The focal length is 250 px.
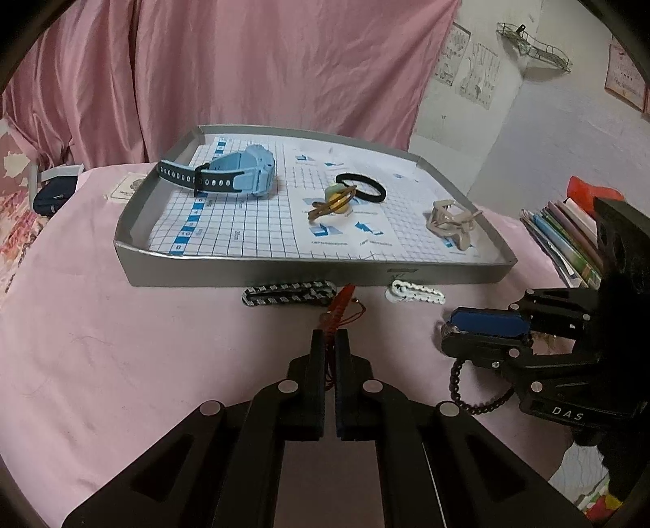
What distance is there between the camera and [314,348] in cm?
10.0

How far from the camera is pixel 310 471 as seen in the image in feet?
0.29

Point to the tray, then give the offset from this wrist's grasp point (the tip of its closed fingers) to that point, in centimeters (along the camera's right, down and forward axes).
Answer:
[260, 270], offset (-3.7, -3.7, 0.9)

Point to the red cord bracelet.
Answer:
(340,306)

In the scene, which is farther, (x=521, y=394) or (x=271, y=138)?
(x=271, y=138)

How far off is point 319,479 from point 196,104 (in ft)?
2.85

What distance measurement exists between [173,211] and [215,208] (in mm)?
38

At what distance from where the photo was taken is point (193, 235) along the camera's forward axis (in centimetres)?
16.0

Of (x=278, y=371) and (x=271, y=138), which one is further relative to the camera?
(x=271, y=138)

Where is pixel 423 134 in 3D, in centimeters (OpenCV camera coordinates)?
(37.6, -53.9, 80.8)

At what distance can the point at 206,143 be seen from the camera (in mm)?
266

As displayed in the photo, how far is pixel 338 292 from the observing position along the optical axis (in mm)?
166

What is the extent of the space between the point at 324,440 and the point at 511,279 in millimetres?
281

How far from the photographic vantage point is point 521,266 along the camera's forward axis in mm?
278

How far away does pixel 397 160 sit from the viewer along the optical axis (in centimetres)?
35.5

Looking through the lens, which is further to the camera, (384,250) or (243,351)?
(384,250)

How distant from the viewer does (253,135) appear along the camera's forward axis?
0.29m

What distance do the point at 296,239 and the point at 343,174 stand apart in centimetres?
12.8

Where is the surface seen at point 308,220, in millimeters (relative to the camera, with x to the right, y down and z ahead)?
(-15, -46, 213)
